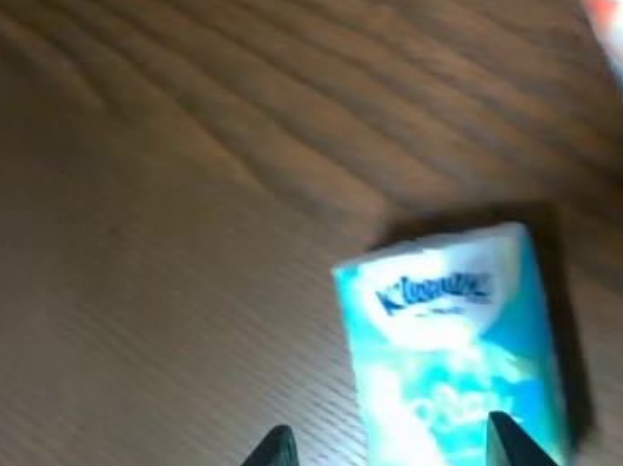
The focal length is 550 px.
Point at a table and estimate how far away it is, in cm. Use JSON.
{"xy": [96, 221], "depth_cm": 20.5}
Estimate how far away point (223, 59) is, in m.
0.187
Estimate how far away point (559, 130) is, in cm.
15.6
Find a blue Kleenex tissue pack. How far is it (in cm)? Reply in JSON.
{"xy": [458, 372], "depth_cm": 13.7}
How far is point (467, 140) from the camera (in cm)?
16.4
